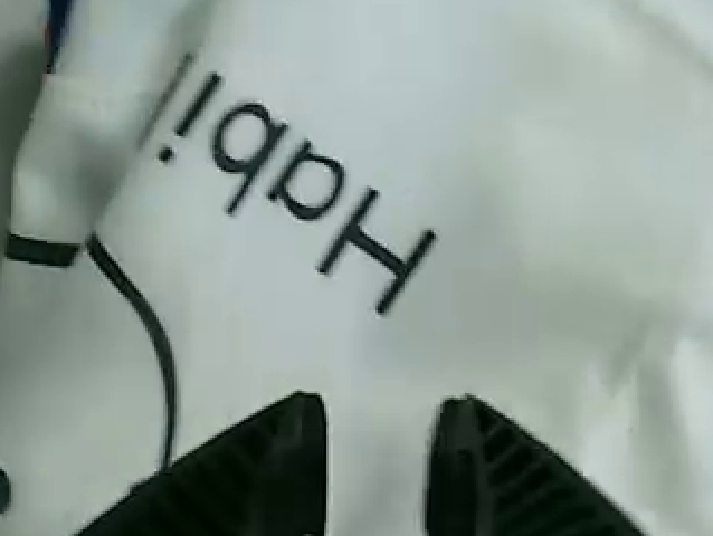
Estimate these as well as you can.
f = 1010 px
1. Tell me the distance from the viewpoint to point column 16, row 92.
259 mm
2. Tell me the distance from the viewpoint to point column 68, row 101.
202 mm
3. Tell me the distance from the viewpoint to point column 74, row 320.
202 mm
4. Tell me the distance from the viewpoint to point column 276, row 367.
211 mm
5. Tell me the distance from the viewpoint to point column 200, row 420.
206 mm
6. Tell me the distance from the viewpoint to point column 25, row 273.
207 mm
